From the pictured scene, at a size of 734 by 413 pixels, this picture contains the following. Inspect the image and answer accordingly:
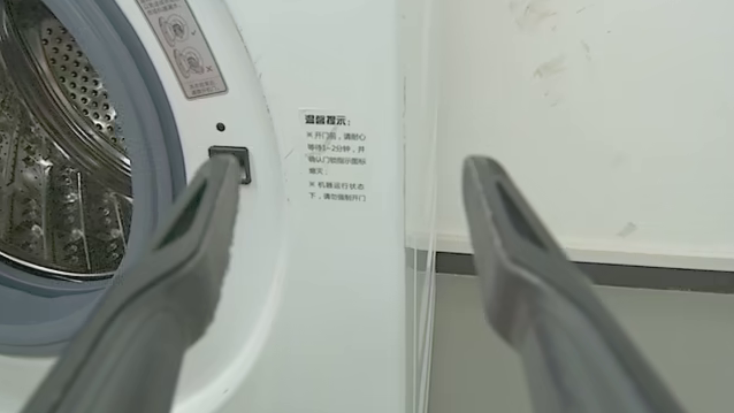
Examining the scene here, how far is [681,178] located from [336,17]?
2.587ft

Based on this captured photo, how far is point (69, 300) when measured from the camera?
0.442 m

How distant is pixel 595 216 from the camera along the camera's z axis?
923mm

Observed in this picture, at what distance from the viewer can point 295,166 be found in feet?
0.935

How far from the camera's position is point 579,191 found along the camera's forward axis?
90.8 cm

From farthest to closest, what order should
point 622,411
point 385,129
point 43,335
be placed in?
1. point 43,335
2. point 385,129
3. point 622,411

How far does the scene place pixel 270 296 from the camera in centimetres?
34.0

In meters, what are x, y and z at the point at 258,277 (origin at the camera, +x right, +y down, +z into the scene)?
(-0.065, 0.042, 0.344)

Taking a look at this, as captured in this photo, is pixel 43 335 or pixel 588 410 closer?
pixel 588 410

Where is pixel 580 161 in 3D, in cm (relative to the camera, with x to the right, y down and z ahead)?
(32.7, -7.1, 88.5)

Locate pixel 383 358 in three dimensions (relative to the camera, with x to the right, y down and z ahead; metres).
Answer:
(0.009, 0.087, 0.339)

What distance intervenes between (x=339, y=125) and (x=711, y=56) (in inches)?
28.48

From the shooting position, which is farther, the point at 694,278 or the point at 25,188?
the point at 694,278

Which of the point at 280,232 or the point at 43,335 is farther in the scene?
the point at 43,335

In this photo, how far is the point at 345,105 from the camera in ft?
0.871

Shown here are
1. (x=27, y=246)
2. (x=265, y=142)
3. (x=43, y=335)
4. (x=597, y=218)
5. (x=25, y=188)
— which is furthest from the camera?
(x=597, y=218)

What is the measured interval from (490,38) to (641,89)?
8.90 inches

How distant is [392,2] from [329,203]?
10.6cm

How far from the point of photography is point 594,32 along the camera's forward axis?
2.599ft

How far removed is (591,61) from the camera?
2.663ft

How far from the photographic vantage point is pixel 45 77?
69.1 centimetres

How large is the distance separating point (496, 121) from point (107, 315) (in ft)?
2.796

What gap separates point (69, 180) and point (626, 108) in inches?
30.33
